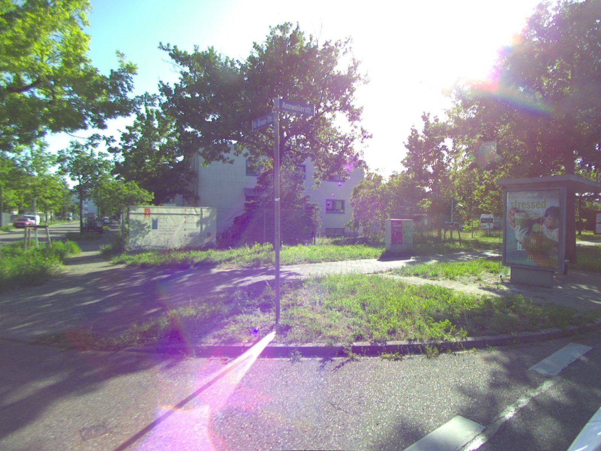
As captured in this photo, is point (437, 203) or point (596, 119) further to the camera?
point (437, 203)

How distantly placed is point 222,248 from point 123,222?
11.9 ft

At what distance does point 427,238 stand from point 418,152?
9261mm

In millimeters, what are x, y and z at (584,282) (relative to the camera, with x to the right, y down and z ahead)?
(6991, 1356, 8934)

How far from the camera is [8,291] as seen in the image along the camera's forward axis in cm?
750

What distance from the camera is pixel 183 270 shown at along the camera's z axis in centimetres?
924

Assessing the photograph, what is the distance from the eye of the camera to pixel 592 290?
25.9ft

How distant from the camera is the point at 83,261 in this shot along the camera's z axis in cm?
1153

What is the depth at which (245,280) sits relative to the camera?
26.5ft

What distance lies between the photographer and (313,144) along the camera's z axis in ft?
44.2

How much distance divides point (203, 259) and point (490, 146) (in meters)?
12.6

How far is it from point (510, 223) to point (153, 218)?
12.0m

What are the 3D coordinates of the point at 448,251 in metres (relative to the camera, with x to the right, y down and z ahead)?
(6.51, 1.09, 16.19)

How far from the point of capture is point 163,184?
26550mm

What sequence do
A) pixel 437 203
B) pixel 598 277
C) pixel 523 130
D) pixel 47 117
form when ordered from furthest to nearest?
1. pixel 437 203
2. pixel 523 130
3. pixel 598 277
4. pixel 47 117

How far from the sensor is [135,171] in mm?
28434

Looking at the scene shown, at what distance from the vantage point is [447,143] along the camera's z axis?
27.5 m

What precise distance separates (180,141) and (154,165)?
16.4 m

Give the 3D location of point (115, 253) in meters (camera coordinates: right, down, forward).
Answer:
(-6.58, 0.94, 13.53)

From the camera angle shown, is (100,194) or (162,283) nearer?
(162,283)

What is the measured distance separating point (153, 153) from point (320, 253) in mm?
19491

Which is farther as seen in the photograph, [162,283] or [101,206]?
[101,206]

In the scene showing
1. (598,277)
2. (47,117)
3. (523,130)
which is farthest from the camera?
(523,130)
